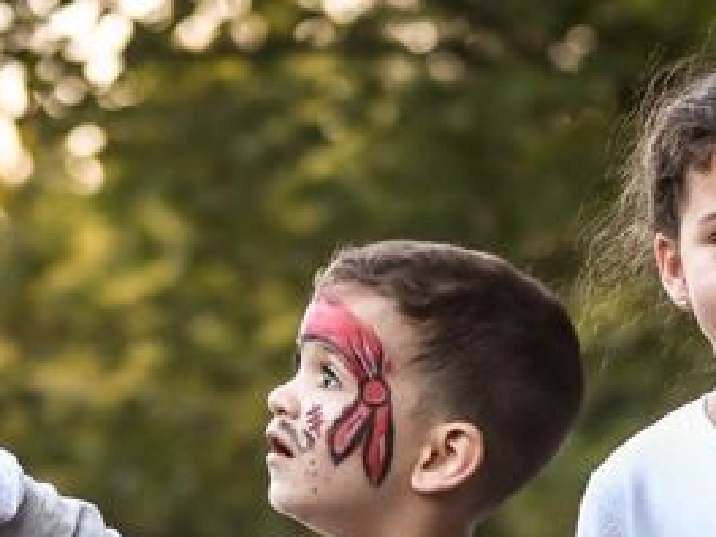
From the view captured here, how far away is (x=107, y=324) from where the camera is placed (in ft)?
40.1

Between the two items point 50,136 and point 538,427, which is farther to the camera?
point 50,136

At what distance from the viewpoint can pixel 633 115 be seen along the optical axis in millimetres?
3567

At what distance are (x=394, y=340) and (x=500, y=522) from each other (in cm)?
831

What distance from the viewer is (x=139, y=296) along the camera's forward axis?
467 inches

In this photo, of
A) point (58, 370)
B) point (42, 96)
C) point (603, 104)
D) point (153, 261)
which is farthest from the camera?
point (58, 370)

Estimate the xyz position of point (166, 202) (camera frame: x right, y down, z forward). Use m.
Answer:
(-0.73, -0.25, 11.10)

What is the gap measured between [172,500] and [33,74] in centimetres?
378

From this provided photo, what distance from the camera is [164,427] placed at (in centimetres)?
1107

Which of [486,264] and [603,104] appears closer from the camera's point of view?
[486,264]

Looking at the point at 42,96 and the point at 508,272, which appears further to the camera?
the point at 42,96

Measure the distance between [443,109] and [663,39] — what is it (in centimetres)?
153

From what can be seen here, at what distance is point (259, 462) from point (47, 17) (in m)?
4.52

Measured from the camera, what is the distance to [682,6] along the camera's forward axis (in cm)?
883

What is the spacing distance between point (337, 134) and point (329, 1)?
1.07 meters

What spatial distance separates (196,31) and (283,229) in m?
1.96

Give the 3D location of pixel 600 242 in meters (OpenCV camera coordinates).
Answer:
(0.30, -0.03, 3.52)

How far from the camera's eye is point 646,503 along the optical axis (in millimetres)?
3225

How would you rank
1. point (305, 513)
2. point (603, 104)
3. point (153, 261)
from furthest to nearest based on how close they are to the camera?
1. point (153, 261)
2. point (603, 104)
3. point (305, 513)

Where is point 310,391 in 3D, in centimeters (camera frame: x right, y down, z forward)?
(-5, 13, 308)

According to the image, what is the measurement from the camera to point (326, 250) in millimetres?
10716

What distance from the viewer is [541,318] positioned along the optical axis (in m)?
3.14

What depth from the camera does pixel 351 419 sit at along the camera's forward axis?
3060mm
